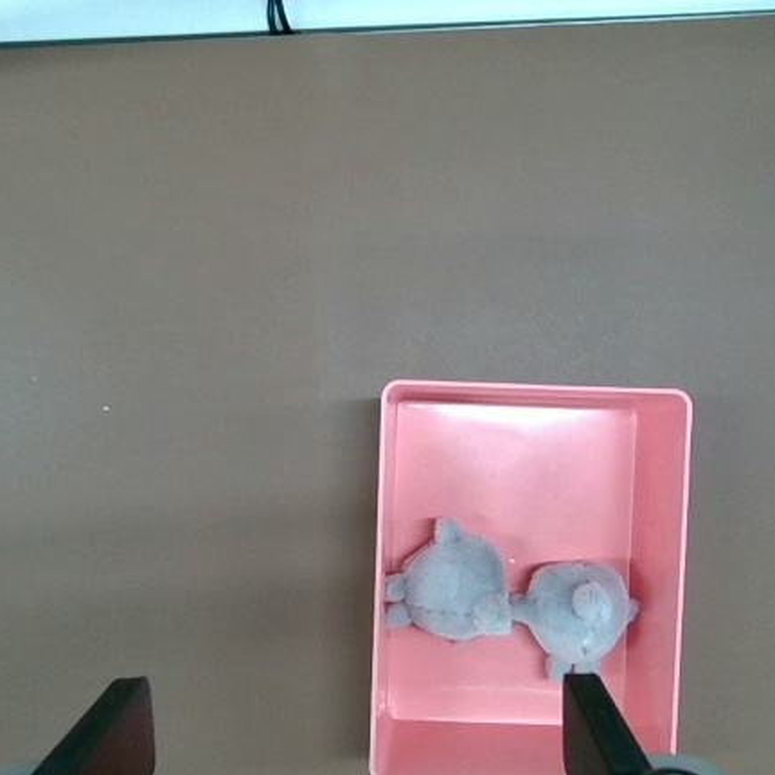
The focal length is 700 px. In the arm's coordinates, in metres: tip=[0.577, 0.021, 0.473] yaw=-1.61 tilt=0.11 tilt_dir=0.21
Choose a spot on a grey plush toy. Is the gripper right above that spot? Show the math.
Grey plush toy: pixel (448, 592)
Spot straight below the gripper: (401, 494)
Error right in the image ≈ 0.040 m
Error up in the image ≈ -0.075 m
Image right, in the arm's axes = (cos(yaw), sin(yaw)) = (cos(-1.61), sin(-1.61)) = (-0.039, -0.999)
Image up, in the arm's axes = (-sin(yaw), cos(yaw)) = (0.999, -0.039)
Move = error right × image right + error up × image up = 0.040 × (-0.039, -0.999) + (-0.075) × (0.999, -0.039) = (-0.076, -0.037) m
New position = tip + move = (0.577, 0.021) + (-0.076, -0.037) = (0.501, -0.016) m
Length of the move = √((-0.076)² + (-0.037)²) = 0.085 m
Lined up (within 0.02 m)? 0.085 ≥ 0.02, so no
